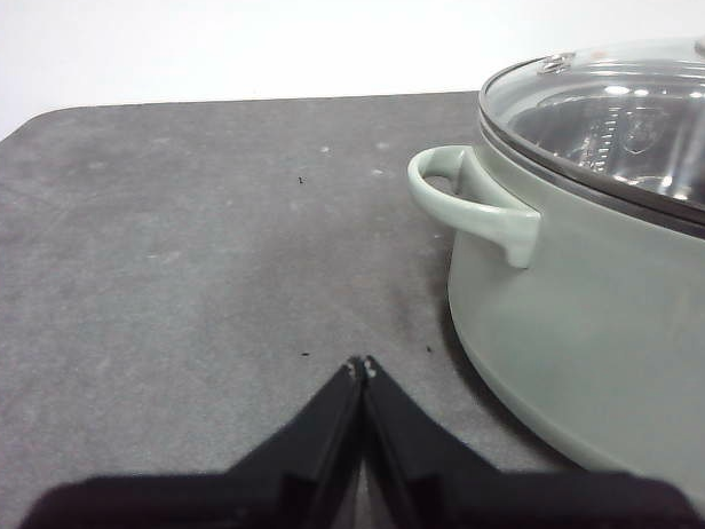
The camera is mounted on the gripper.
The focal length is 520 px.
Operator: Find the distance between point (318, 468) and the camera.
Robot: 7.9cm from the camera.
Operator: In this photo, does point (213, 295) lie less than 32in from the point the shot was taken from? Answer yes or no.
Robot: Yes
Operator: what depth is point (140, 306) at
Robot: The depth is 35.1cm.
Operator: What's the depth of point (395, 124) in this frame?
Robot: 64.3cm or so.
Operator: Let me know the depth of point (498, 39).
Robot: 73.1cm from the camera.
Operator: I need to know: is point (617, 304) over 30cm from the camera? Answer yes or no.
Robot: No
